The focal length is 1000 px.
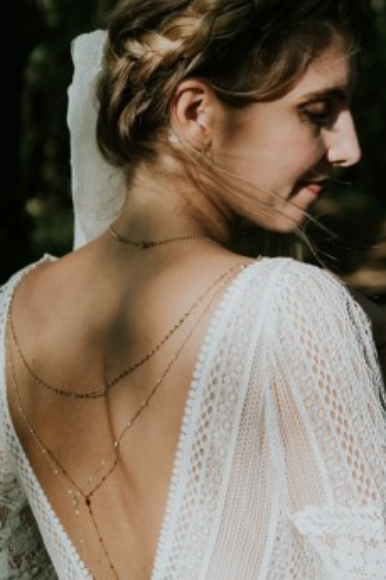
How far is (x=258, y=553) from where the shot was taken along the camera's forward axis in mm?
1559

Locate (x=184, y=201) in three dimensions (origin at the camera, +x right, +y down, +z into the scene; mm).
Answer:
(-14, -150, 1694)

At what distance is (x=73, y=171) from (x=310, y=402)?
3.02ft

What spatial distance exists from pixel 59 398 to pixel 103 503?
0.19 metres

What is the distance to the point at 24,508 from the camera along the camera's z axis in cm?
203

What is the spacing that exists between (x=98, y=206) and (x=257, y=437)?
0.83 m

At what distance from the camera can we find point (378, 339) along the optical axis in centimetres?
165

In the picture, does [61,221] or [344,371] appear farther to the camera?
[61,221]

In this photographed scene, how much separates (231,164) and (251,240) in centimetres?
58

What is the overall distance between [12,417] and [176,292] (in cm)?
46

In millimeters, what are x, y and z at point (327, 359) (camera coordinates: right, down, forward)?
(192, 100, 1435)

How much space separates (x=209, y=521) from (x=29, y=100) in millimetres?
5391

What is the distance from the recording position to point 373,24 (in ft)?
5.78

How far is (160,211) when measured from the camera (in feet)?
5.51

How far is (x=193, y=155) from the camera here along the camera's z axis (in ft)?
5.49

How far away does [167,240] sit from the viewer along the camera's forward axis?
164cm

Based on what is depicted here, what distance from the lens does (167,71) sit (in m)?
1.65

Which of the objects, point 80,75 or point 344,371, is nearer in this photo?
point 344,371

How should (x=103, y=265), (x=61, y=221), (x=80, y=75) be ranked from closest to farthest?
(x=103, y=265)
(x=80, y=75)
(x=61, y=221)

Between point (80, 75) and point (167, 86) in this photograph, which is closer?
point (167, 86)

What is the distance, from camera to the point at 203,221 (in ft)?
5.59

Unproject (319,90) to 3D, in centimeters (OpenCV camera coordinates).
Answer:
(21, -33, 164)

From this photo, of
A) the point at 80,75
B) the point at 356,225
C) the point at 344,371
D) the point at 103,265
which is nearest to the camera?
the point at 344,371
